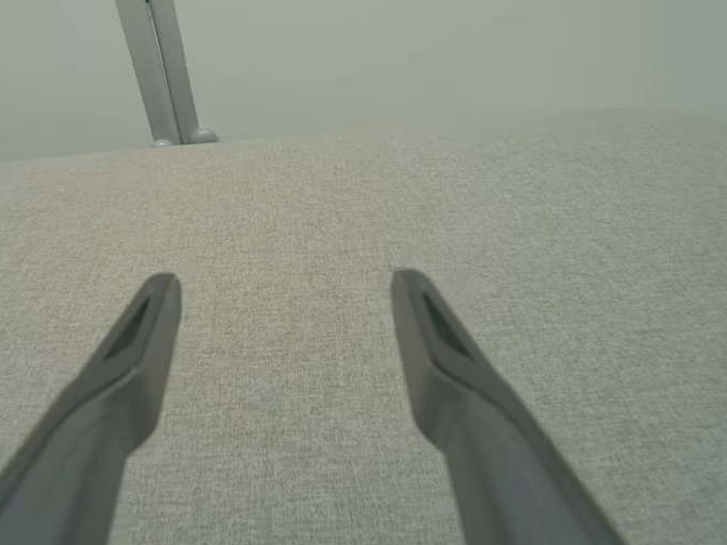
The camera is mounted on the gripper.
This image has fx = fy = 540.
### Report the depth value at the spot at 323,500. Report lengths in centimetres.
19.6 cm

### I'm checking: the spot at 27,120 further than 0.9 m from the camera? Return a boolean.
false

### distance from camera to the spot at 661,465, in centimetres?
21.8 cm

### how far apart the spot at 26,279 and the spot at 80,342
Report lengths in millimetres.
71 mm

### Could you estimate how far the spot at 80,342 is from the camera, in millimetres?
240 mm

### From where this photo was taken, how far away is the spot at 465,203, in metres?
0.342 m

